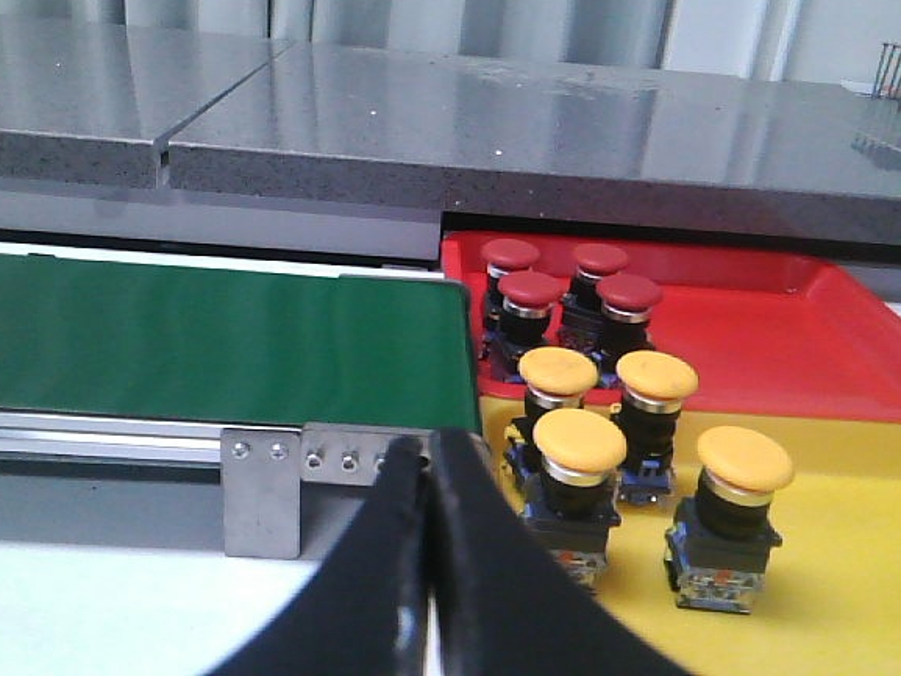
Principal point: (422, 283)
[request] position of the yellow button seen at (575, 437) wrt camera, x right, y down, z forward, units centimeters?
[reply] (6.3, 6.4, 31.7)
